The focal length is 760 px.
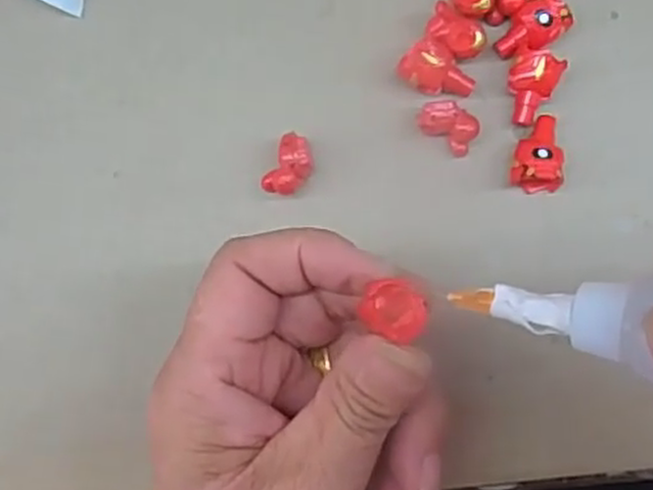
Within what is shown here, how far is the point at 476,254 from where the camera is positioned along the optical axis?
25.8 cm

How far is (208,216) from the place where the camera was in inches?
10.31

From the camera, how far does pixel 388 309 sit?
201 mm

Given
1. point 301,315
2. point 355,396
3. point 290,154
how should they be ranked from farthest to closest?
point 290,154
point 301,315
point 355,396

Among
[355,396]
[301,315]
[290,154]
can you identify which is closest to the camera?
[355,396]

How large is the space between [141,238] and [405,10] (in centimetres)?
12.2

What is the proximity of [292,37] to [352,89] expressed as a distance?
29 mm

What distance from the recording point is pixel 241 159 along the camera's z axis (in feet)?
0.86

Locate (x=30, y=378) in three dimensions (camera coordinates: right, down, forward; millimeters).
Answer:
(-99, 45, 255)

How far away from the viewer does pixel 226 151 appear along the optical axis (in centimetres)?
26.4

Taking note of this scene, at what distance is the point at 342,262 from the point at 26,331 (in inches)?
4.79

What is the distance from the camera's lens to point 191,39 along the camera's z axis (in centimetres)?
26.7

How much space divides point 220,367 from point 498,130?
0.429 feet

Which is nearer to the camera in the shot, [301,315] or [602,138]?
[301,315]

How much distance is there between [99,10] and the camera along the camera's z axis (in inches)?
10.53

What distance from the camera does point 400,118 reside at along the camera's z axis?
0.870 feet

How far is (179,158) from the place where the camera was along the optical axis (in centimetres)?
26.4

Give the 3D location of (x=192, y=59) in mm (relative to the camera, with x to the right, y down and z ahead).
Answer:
(-48, -66, 267)

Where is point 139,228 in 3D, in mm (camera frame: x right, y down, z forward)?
(-64, -6, 260)

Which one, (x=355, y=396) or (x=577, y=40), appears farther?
(x=577, y=40)

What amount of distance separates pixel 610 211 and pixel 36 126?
0.20m

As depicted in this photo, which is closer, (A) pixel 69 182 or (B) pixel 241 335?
(B) pixel 241 335

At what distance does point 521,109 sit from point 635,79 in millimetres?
42
